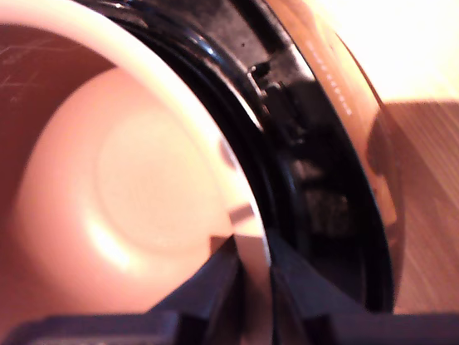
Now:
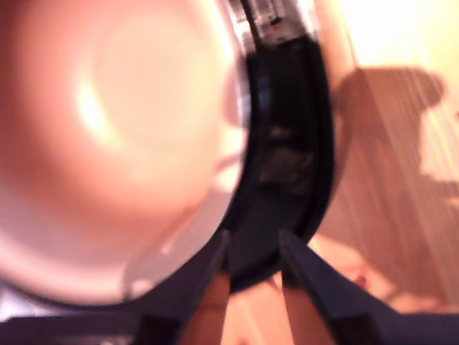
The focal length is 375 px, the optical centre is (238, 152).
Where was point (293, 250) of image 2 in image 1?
on the gripper
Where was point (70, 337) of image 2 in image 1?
on the gripper
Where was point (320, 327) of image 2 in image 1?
on the gripper
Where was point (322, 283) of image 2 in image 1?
on the gripper
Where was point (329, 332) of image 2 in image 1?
on the gripper
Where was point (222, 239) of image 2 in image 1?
on the gripper
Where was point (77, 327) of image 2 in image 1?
on the gripper
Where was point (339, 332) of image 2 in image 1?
on the gripper
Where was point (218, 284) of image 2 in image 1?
on the gripper
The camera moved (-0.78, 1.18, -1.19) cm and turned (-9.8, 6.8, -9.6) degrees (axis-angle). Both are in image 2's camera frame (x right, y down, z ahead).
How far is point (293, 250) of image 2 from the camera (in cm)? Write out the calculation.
In image 1: it moves with the camera, so can't triangulate
Depth by eye ≈ 11.0 cm
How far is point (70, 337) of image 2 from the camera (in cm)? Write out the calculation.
In image 1: it moves with the camera, so can't triangulate
Depth by eye ≈ 5.5 cm
